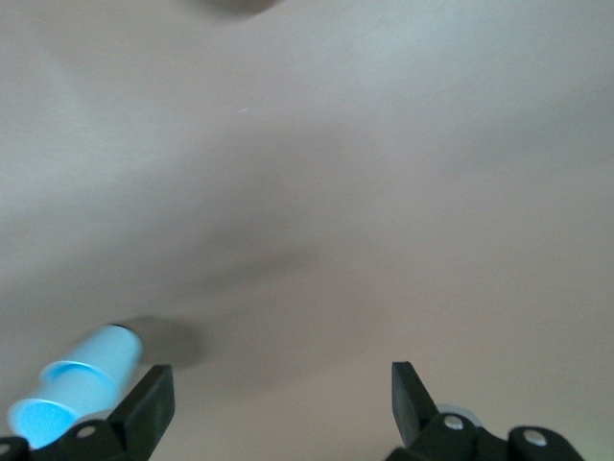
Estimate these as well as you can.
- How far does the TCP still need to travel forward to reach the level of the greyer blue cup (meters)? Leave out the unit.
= 0.19
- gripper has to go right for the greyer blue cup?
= no
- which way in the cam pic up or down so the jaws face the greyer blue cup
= down
